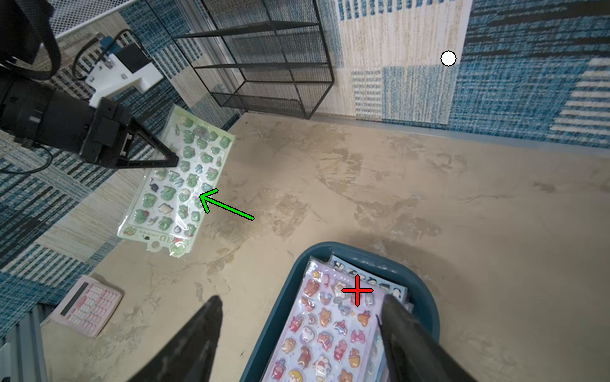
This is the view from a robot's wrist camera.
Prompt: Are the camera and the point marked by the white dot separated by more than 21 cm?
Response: Yes.

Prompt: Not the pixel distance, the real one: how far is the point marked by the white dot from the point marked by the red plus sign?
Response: The distance is about 37.9 cm.

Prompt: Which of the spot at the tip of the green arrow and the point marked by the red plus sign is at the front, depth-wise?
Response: Closer: the point marked by the red plus sign

